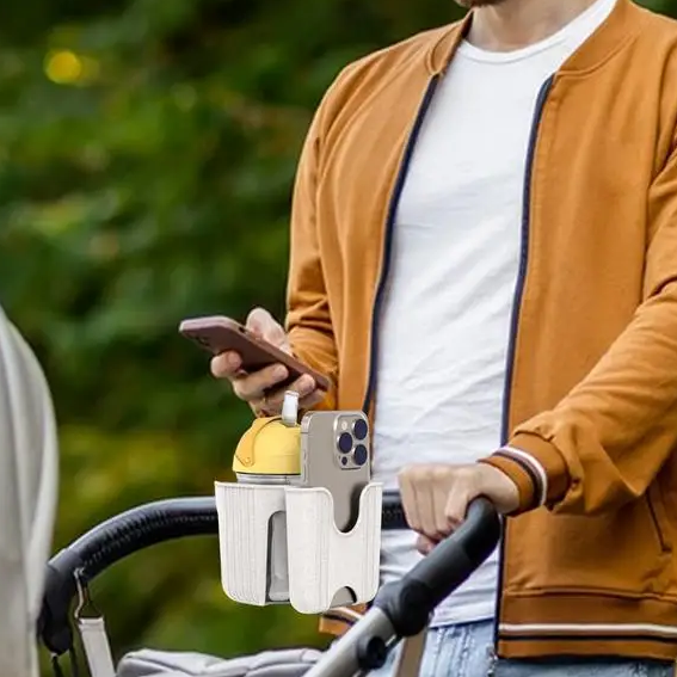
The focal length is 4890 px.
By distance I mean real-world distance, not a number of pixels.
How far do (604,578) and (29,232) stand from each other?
5702mm

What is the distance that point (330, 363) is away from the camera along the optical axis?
652cm

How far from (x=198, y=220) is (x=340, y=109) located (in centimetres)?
464

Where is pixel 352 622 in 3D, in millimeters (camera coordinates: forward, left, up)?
(6173, -18, -359)

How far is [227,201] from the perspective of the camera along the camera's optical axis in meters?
11.3

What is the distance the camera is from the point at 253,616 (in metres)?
11.0

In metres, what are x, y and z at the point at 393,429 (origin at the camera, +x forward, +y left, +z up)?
(6.12, -0.07, -0.11)

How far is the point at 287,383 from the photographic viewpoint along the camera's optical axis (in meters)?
5.86

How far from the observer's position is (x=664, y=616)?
5.92 metres

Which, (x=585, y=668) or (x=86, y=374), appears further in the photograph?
(x=86, y=374)

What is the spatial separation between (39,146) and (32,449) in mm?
6794

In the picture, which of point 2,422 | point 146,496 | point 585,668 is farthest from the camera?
point 146,496

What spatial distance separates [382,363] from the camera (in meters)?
6.20

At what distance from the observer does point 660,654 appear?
591 cm

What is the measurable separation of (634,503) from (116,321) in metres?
5.21

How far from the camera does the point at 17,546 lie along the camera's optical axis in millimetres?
4810

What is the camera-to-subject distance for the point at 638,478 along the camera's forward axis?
18.7 ft

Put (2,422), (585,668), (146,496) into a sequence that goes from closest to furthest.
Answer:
1. (2,422)
2. (585,668)
3. (146,496)

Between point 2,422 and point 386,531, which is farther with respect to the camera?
point 386,531

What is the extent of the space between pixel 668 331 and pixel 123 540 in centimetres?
85

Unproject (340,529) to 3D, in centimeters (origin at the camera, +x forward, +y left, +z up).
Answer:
(556, 0, -22)

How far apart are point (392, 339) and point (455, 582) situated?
102cm

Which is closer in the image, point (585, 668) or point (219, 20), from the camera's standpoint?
point (585, 668)
